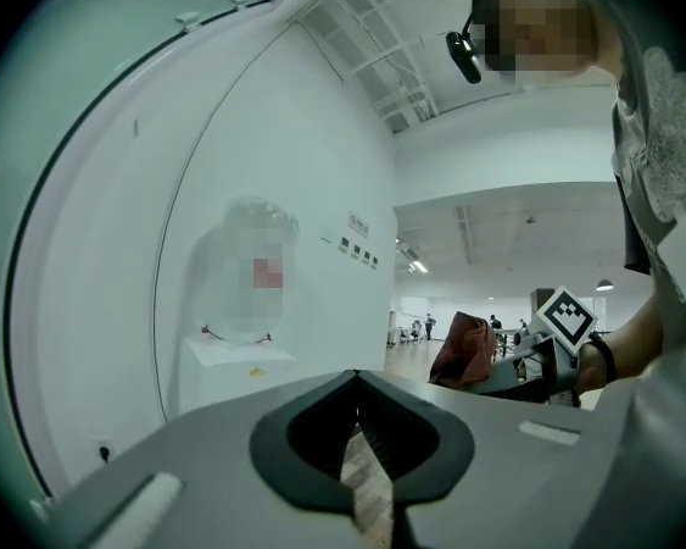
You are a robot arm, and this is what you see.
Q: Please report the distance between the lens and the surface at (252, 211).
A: 50.3 centimetres.
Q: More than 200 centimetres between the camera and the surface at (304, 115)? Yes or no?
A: No.
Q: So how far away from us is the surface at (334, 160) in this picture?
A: 112.7 centimetres.
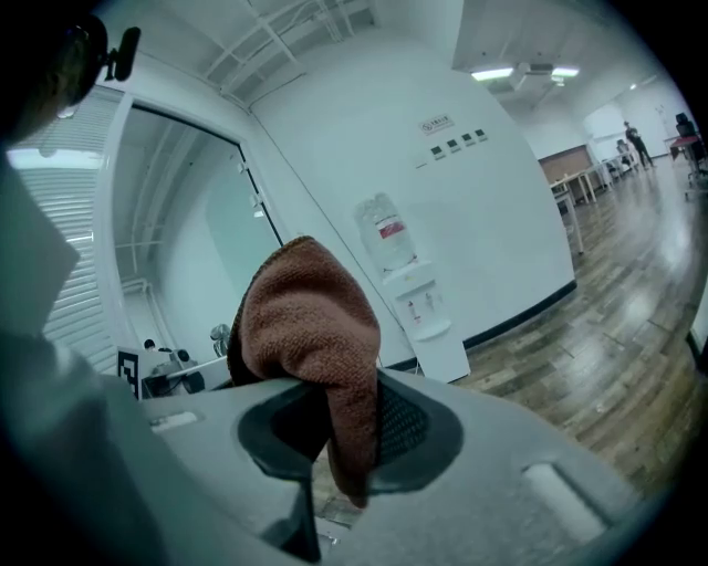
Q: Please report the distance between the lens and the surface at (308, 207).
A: 119.0 centimetres.
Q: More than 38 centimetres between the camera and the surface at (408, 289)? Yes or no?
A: Yes.
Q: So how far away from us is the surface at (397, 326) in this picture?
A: 125.3 centimetres.
